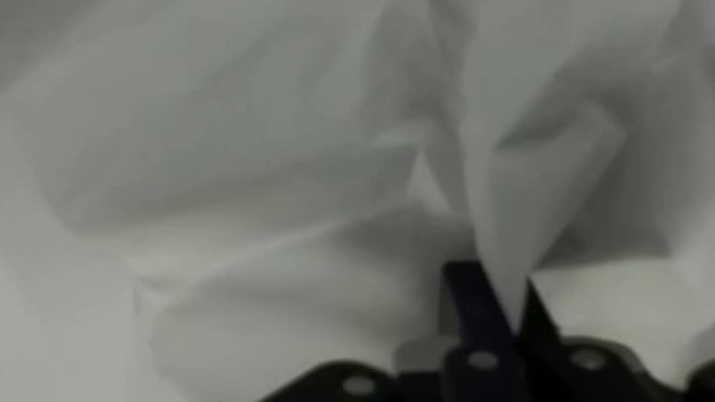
1. What's the camera's distance to the paper towel located at (275, 80)? Tell me briefly.
That's 0.152 m.
2. Does the spot at pixel (54, 380) lie farther from the camera than the spot at pixel (497, 55)?
yes
3. Is the spot at pixel (566, 107) nearer the camera than the spot at pixel (22, 299) is?
yes
4. If I'm looking through this camera, how far away is the spot at pixel (220, 361)? Tell me briefly.
Roughly 0.169 m.
5. What's the camera's distance to the spot at pixel (500, 52)? Tell me briefly.
The depth is 0.147 m.
6. What's the z-distance of the spot at pixel (230, 26) from the camera? Tell me briefly.
Roughly 0.150 m.
